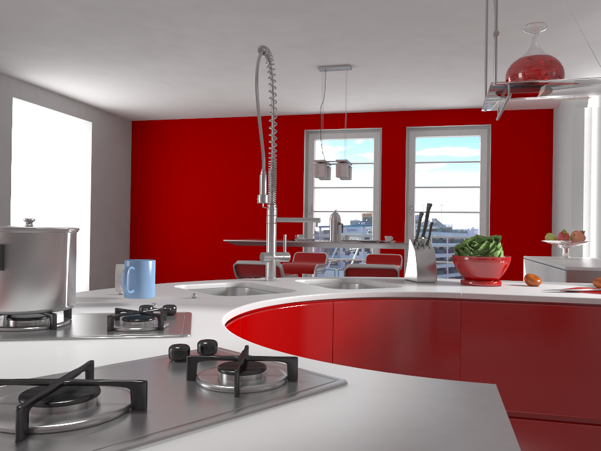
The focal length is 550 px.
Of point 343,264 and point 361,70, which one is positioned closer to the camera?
point 361,70

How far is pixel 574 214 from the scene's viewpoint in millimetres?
5414

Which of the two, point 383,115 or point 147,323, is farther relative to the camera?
point 383,115

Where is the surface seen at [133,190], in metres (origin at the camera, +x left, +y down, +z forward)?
(2.34, -0.49, 7.69)

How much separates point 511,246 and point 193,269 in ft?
13.4

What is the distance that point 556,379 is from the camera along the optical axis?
1.81 meters

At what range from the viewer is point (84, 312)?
4.34ft

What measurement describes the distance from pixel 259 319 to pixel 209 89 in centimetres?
475

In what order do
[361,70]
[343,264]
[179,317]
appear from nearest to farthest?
[179,317] < [361,70] < [343,264]

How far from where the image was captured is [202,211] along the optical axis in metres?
7.43

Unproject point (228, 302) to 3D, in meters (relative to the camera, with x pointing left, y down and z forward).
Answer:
(0.20, 0.22, 1.54)

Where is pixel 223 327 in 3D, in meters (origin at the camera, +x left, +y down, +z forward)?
(0.16, 0.21, 1.14)

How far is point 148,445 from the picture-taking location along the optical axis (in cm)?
51

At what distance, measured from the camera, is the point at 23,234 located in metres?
1.04

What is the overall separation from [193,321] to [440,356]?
1.03 meters

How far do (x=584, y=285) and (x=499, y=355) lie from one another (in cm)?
65

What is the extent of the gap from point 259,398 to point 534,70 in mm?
1824

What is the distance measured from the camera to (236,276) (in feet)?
13.9

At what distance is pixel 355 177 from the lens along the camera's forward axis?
23.1ft

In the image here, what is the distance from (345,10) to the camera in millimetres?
3754

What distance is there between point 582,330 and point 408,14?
271 cm

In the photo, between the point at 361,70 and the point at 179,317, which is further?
the point at 361,70

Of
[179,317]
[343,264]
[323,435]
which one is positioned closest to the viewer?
[323,435]
